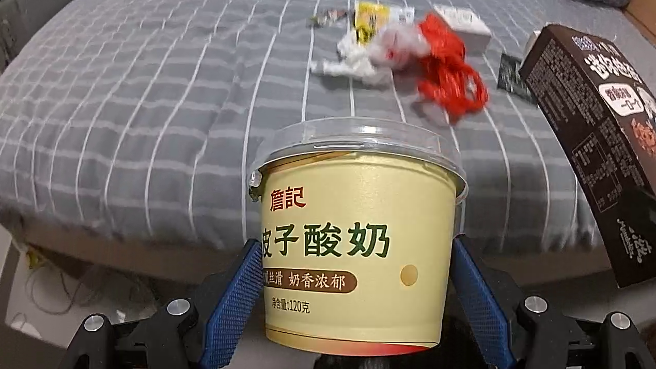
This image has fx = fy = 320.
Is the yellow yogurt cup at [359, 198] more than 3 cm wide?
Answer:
yes
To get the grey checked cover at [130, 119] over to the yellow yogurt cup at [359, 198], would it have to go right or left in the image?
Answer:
right
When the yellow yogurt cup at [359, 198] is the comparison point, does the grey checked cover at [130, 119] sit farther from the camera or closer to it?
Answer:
farther
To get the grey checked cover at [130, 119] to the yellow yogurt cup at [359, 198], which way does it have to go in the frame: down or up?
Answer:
down
